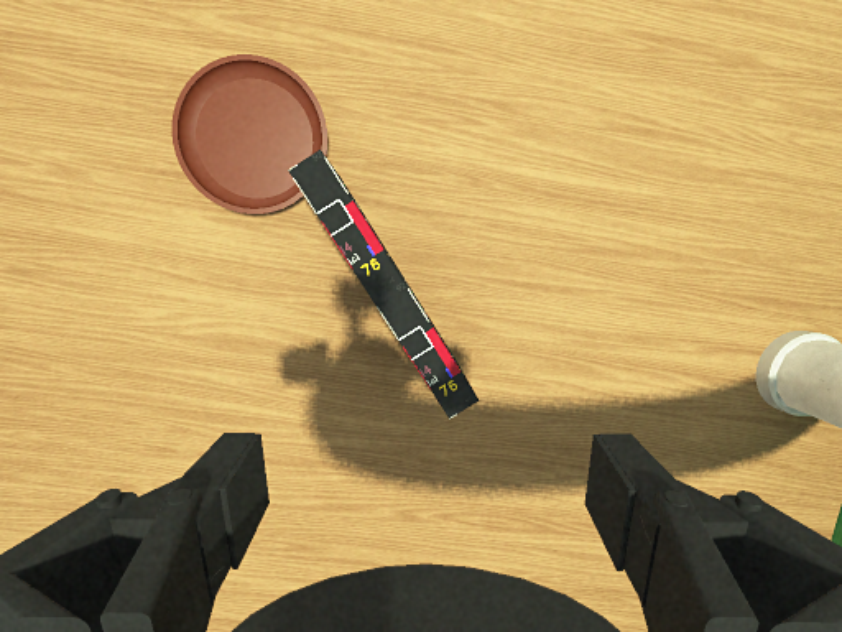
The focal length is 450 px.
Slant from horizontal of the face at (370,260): 0 deg
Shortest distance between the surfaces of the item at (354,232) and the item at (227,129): 0.5 cm
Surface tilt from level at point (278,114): 0 deg
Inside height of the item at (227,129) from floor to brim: 1.3 cm
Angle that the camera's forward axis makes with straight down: 9 deg
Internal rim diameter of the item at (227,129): 12.8 cm
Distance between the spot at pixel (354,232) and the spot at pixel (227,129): 20.2 cm
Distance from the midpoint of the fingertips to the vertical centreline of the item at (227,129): 21.4 cm
